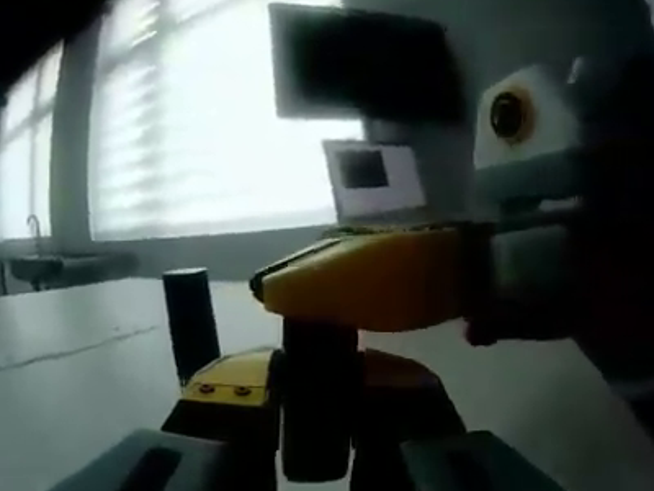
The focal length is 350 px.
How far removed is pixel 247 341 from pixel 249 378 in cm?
37.1

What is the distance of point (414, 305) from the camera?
9.2 centimetres

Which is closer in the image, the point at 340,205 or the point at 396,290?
the point at 396,290

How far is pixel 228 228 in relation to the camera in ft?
4.909

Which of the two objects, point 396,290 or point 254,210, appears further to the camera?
point 254,210

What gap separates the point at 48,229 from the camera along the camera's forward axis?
2074mm

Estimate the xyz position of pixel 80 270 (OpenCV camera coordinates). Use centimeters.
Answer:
(-125.1, 17.0, 146.0)

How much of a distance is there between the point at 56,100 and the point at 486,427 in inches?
123.09

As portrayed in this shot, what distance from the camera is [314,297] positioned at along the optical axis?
0.090 m

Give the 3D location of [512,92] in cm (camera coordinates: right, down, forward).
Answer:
(9.5, -7.3, 14.4)

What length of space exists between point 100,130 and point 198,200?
988mm

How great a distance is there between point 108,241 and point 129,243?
8.38 inches

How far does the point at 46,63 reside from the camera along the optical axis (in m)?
2.047

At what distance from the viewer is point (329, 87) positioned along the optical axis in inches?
34.94

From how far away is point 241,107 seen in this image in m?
1.425

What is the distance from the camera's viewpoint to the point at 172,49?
1.539 m

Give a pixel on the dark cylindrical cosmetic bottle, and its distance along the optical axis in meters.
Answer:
(318, 395), 0.104 meters

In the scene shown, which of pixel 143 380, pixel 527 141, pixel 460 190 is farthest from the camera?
pixel 460 190
